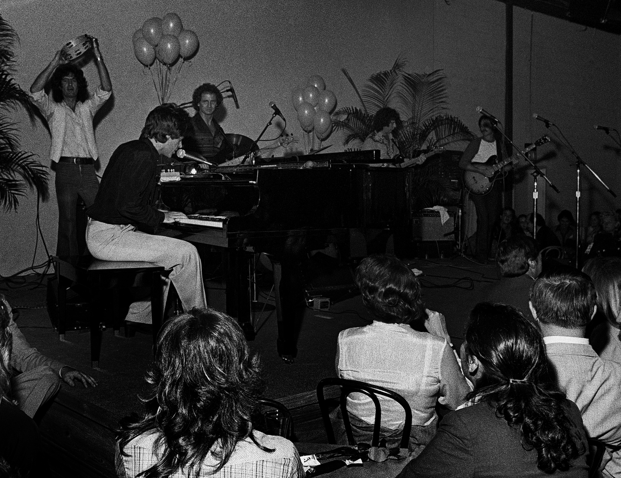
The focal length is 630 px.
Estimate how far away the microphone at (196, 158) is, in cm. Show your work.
Opposite edges: (175, 153), (217, 164)
Real span across the line of sight ≈ 27.4 cm
Span in the image = √((217 − 175)² + (164 − 153)²) = 43 px
Distance from the camera = focal length × real span / span in the image = 630 × 27.4 / 43 = 401.4 cm
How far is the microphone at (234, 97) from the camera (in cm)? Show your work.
Opposite edges: (229, 87), (239, 108)
Real span across the line of sight ≈ 26.4 cm
Span in the image = √((239 − 229)² + (108 − 87)²) = 23 px
Distance from the camera = focal length × real span / span in the image = 630 × 26.4 / 23 = 723.1 cm
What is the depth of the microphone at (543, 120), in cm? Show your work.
Opposite edges: (534, 114), (550, 126)
Real span across the line of sight ≈ 19.7 cm
Span in the image = √((550 − 534)² + (126 − 114)²) = 20 px
Distance from the camera = focal length × real span / span in the image = 630 × 19.7 / 20 = 620.5 cm
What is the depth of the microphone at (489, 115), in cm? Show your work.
Opposite edges: (476, 107), (499, 122)
Real span across the line of sight ≈ 27.5 cm
Span in the image = √((499 − 476)² + (122 − 107)²) = 27 px
Distance from the camera = focal length × real span / span in the image = 630 × 27.5 / 27 = 641.7 cm
